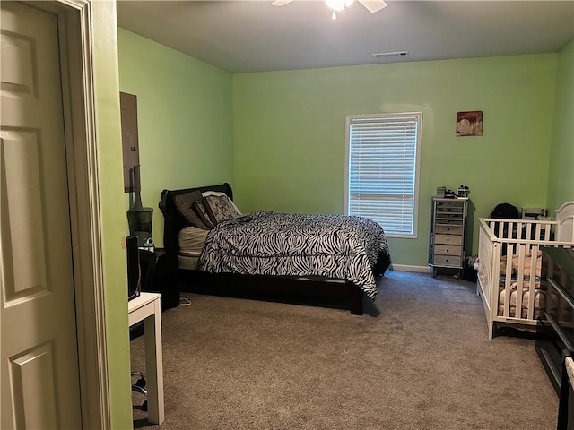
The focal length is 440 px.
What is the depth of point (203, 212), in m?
4.586
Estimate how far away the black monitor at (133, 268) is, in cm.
215.0
